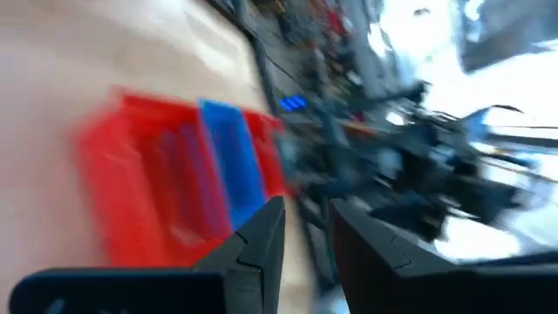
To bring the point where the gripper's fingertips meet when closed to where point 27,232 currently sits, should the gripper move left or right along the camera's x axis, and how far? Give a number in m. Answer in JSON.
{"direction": "left", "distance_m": 0.164}

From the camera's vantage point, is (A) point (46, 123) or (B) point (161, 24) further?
(B) point (161, 24)

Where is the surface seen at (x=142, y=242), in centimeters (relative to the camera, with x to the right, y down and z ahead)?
(-10.1, 5.9, 20.5)

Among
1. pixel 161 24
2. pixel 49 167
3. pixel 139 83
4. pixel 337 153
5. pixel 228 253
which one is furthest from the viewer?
pixel 337 153

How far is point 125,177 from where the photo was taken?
0.206 meters

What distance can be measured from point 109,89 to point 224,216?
16.5 centimetres

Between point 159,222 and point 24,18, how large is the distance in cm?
18.5

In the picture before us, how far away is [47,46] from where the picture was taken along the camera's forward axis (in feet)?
0.695

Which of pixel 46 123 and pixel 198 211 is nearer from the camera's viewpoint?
pixel 46 123

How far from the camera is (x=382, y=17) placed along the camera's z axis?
3.187m

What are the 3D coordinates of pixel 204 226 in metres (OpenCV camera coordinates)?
(-0.085, 0.072, 0.312)

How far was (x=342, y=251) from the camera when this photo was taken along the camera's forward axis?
0.288 ft

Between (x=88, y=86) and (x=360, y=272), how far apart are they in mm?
262

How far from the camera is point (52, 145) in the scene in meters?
0.196

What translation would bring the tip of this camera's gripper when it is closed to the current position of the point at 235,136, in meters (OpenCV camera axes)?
(-0.077, -0.055, 0.304)

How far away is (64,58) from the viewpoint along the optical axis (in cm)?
22.2

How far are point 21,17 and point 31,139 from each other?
91 mm

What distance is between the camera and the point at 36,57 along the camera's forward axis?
20.2 centimetres

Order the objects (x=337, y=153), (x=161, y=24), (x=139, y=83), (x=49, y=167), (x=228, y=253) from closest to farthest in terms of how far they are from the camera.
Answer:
(x=228, y=253) → (x=49, y=167) → (x=139, y=83) → (x=161, y=24) → (x=337, y=153)

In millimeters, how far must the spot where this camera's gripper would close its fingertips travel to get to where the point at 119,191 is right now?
166

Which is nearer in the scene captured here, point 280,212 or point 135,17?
point 280,212

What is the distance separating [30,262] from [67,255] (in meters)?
0.021

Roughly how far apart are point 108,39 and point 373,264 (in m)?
0.312

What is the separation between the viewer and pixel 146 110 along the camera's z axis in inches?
9.39

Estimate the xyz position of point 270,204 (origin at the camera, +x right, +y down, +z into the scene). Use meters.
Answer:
(-0.004, 0.015, 0.098)

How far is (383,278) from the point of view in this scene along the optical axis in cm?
6.1

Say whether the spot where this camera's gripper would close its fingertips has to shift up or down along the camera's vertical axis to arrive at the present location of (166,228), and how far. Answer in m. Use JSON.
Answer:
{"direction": "down", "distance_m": 0.046}
